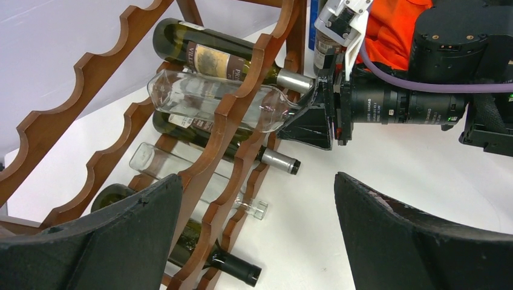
Is the gap between the gripper fingertips and the wine rack at <40, 135> larger than 70 centimetres, measured in a straight line? Write 1 for yes and 0 for no. 0
which way from the gripper is the wine bottle at <189, 129> in the image, left or right? Left.
When the wine bottle at <189, 129> is the comparison point, does the wine rack at <40, 135> sit closer to the camera or farther from it? Closer.
